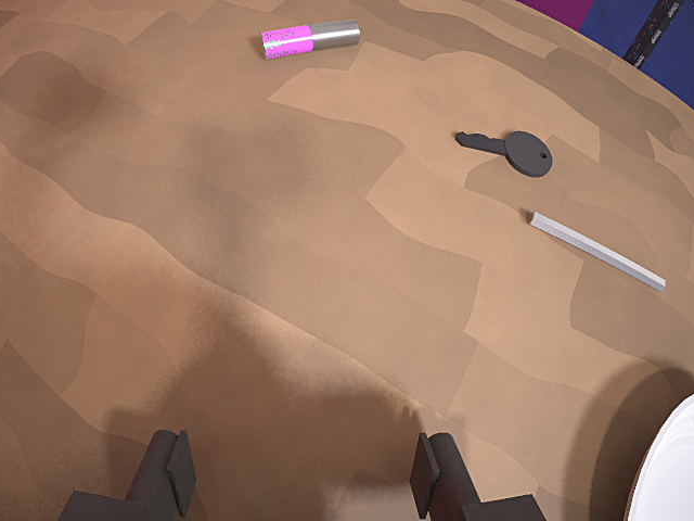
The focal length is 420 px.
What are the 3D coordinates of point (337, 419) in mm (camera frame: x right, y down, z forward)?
(-2, 51, 129)

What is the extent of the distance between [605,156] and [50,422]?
11.03 inches

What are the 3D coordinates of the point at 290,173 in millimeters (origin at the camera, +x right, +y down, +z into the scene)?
(-23, -35, 167)

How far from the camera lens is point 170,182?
0.160 m

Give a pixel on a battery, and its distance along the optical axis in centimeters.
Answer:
(309,38), 18.9 centimeters

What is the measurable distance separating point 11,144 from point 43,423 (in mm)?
145

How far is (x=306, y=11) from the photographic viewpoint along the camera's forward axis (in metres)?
0.217

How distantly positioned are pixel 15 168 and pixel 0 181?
0.41 inches

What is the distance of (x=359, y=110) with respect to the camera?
185 millimetres

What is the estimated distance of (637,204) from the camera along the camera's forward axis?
18.1cm

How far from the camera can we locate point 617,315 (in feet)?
0.507

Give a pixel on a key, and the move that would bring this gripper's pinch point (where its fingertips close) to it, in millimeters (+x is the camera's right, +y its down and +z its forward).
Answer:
[514, 151], offset (91, -110, 64)

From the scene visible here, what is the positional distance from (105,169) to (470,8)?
240 mm

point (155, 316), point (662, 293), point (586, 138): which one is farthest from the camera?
point (586, 138)

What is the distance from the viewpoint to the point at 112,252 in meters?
0.145

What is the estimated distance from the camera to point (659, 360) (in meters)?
0.147

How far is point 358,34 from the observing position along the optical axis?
195 mm

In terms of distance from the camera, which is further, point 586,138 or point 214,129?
point 586,138

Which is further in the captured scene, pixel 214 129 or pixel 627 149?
pixel 627 149
